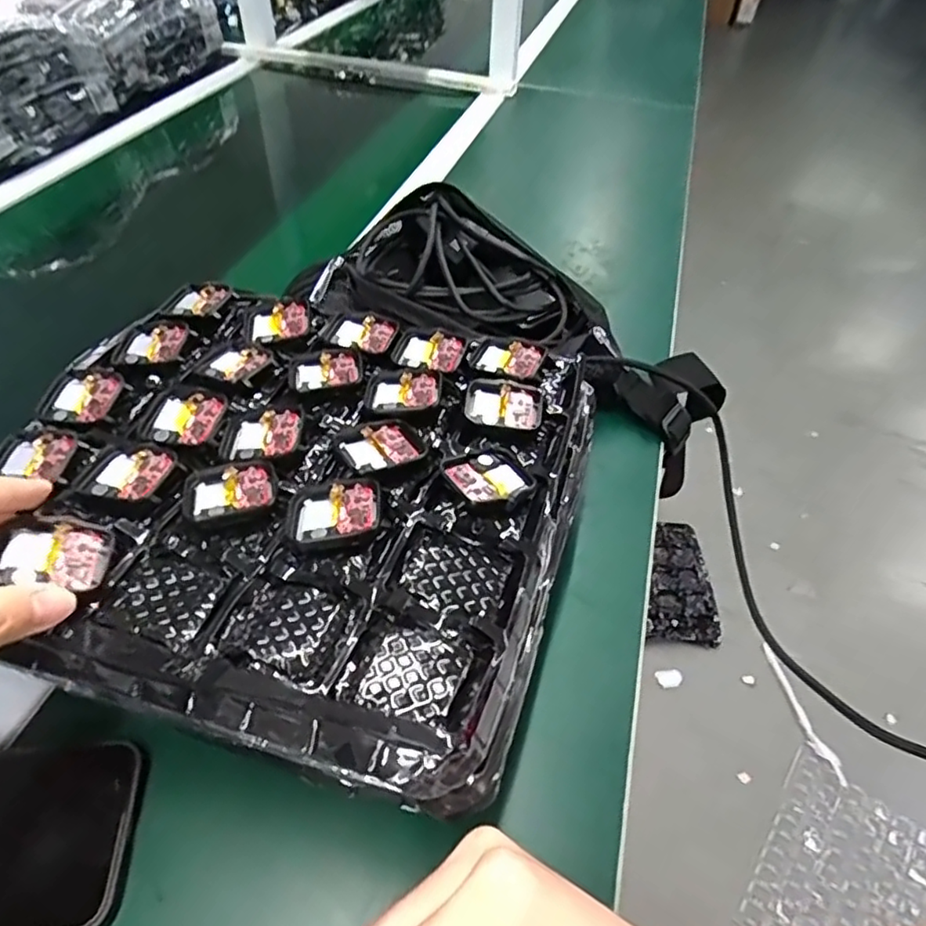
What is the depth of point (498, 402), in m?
0.35
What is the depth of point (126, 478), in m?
0.31
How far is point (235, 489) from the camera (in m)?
0.30
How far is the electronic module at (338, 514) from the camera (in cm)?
28.9
